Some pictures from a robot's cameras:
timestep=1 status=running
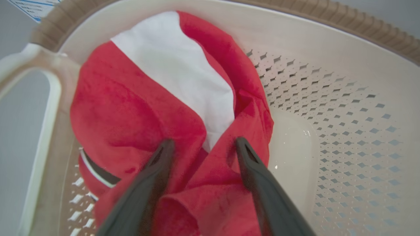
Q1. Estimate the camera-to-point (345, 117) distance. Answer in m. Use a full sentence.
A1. In camera coordinates, point (345, 117) has a depth of 0.166 m.

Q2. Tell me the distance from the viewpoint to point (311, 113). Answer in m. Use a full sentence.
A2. The distance between the lens and point (311, 113) is 0.200 m.

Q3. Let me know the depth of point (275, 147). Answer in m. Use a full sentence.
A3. Point (275, 147) appears at a camera distance of 0.225 m.

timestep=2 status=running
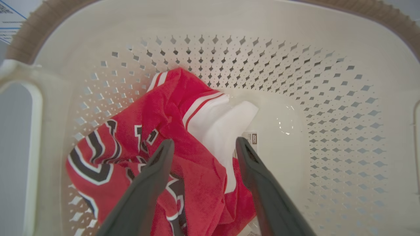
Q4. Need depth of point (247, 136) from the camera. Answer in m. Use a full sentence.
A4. Point (247, 136) sits 0.223 m from the camera.

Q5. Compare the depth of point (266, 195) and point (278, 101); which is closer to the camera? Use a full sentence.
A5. Comparing point (266, 195) and point (278, 101), the smaller distance from the camera belongs to point (266, 195).

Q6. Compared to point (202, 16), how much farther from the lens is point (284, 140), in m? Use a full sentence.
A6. Relative to the camera, point (284, 140) is deeper than point (202, 16) by 0.089 m.

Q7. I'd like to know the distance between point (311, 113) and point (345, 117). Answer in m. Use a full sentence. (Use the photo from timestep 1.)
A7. In the real scene, point (311, 113) and point (345, 117) are separated by 0.038 m, point to point.

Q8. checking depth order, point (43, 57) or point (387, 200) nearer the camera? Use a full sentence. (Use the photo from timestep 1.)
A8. Of point (43, 57) and point (387, 200), nearest the camera position is point (43, 57).

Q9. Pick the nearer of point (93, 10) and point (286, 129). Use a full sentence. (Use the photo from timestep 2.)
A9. For point (93, 10) versus point (286, 129), closer to the camera is point (93, 10).

